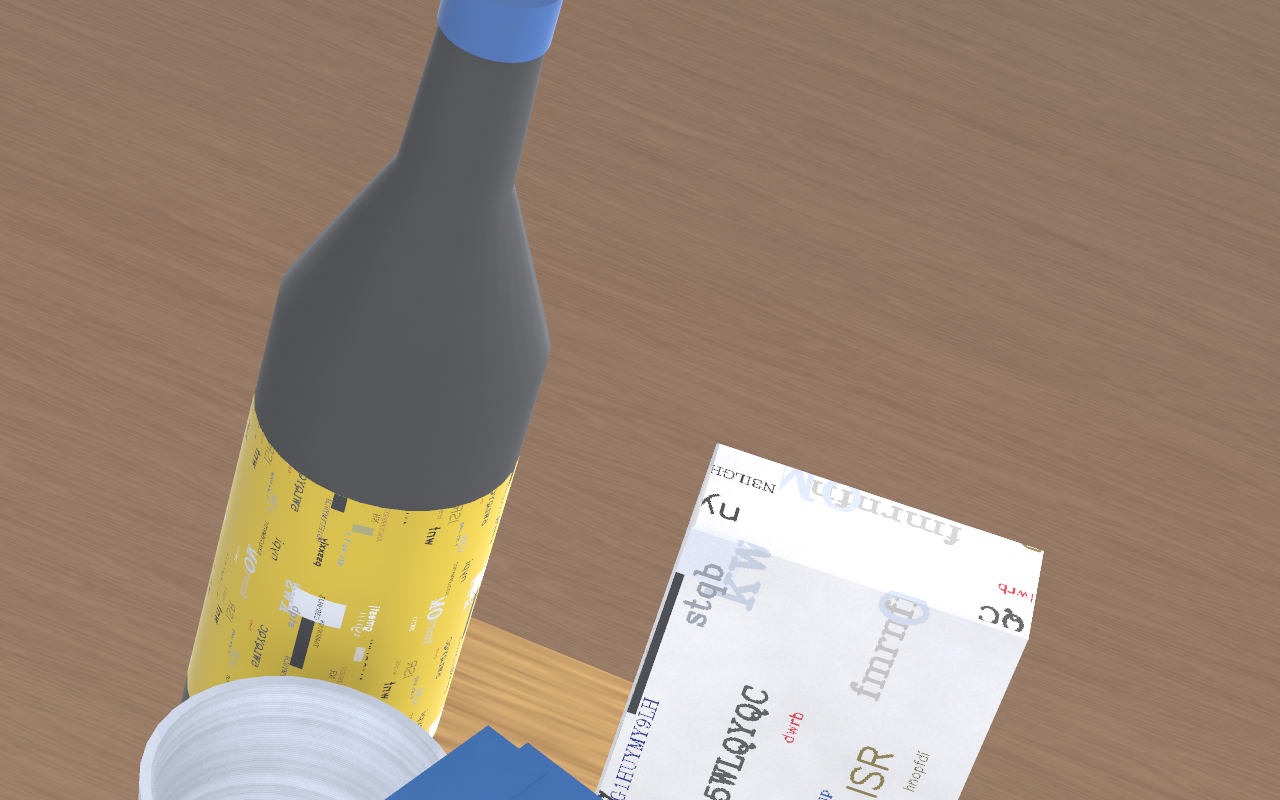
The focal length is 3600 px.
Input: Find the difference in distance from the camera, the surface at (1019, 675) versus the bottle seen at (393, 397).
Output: 60.7 in
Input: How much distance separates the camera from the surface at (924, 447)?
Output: 104.9 in
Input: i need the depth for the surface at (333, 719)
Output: 39.4 in
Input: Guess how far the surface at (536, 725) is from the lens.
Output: 45.2 in
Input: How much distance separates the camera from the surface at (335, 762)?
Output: 39.7 in
